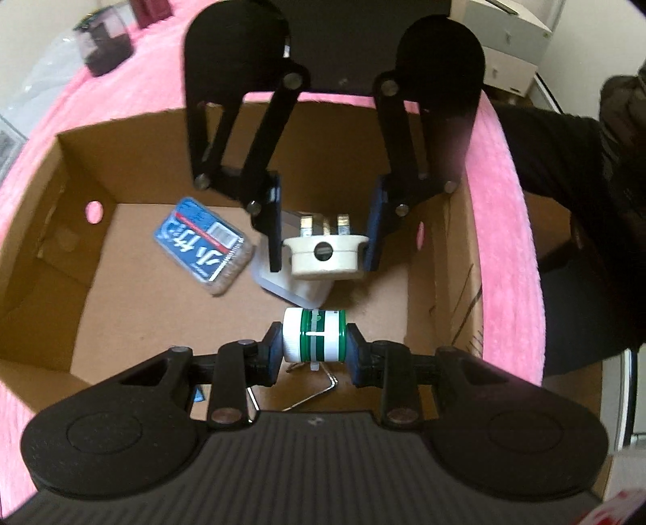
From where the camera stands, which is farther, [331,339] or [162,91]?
[162,91]

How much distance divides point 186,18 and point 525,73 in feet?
4.425

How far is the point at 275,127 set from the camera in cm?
11.6

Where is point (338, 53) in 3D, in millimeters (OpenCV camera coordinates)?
(8, -75, 94)

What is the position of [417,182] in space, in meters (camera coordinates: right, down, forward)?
(0.049, -0.036, 0.141)

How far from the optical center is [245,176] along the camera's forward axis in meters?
0.132

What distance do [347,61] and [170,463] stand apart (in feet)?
0.428

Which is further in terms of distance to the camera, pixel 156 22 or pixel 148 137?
pixel 156 22

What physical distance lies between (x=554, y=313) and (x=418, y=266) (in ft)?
0.852

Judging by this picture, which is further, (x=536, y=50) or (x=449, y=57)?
(x=536, y=50)

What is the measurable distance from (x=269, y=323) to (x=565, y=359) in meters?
0.384

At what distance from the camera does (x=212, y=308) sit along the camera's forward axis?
244 mm

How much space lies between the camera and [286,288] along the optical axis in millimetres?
226

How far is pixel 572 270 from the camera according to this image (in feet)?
1.018

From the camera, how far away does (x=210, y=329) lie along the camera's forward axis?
237 mm

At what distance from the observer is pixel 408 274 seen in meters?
0.248

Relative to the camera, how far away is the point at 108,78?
1.417 ft

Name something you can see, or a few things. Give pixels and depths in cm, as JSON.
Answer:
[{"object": "box", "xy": [80, 170], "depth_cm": 22.1}, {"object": "plug", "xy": [325, 259], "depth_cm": 16.6}, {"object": "spool", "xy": [314, 337], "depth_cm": 13.8}]
